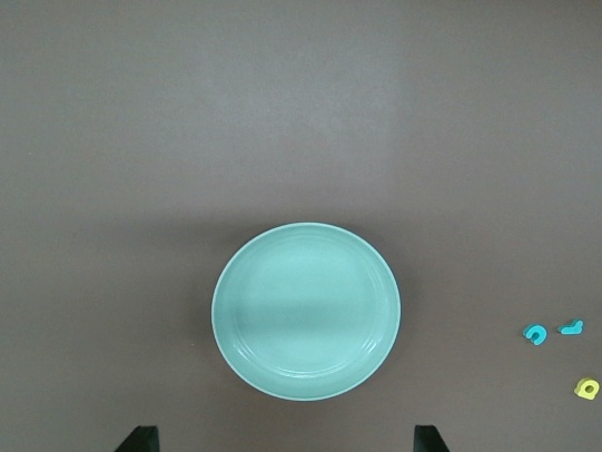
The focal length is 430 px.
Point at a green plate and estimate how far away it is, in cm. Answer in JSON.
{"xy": [307, 301], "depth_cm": 47.3}
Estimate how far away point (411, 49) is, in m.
0.420
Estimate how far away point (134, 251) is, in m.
0.448
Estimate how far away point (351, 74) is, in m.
0.421
